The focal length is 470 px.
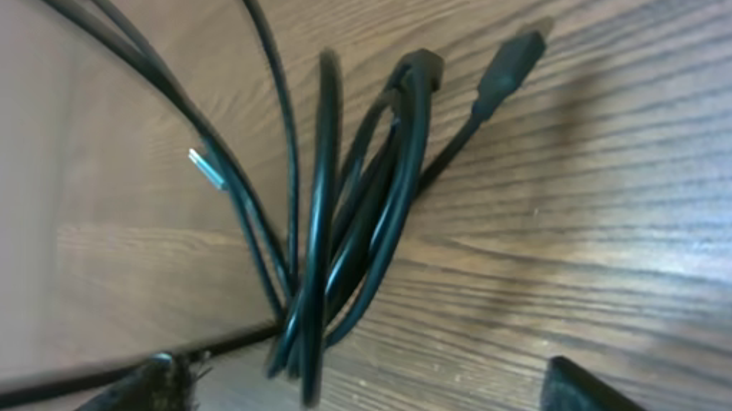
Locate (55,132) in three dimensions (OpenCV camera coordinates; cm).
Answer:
(-51.9, -12.2, 77.9)

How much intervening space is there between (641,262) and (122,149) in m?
0.59

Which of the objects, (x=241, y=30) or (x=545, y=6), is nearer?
(x=545, y=6)

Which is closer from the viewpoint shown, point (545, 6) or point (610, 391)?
point (610, 391)

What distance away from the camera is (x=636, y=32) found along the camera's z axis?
183 mm

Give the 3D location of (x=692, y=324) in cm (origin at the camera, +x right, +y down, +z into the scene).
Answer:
(11.5, 4.2, 16.0)

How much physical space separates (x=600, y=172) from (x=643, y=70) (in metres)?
0.04

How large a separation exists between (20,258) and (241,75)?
597mm

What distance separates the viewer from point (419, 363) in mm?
238

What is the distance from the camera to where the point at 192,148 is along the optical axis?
0.45 m

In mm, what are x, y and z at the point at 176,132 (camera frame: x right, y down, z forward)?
(-191, -74, 473)

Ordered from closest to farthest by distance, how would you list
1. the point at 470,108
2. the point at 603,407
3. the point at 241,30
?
the point at 603,407
the point at 470,108
the point at 241,30

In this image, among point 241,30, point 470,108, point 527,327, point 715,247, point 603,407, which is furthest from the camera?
point 241,30

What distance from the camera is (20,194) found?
2.441 feet

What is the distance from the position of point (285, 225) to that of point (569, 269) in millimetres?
197

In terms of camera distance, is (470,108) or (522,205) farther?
(470,108)

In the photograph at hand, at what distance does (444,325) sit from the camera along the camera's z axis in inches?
9.07

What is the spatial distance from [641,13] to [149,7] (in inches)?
22.19

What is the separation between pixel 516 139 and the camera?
21.5cm

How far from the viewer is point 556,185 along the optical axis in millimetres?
200

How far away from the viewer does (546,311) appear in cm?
19.6

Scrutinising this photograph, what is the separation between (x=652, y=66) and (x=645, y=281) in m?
0.08

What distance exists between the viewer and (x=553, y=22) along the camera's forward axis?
0.21m
